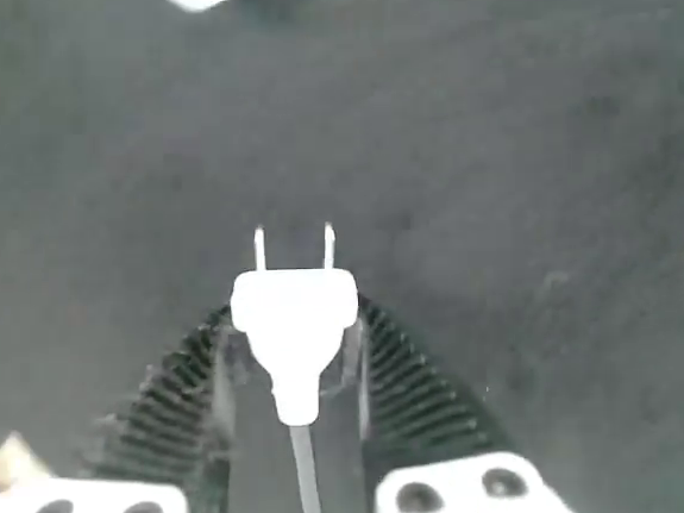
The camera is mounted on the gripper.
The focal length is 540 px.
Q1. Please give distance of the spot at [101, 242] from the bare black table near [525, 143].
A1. Approximately 10.8 centimeters.

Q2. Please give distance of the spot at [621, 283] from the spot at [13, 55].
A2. Approximately 15.6 centimeters.

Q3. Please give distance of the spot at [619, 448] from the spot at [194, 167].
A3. Approximately 15.4 centimeters.

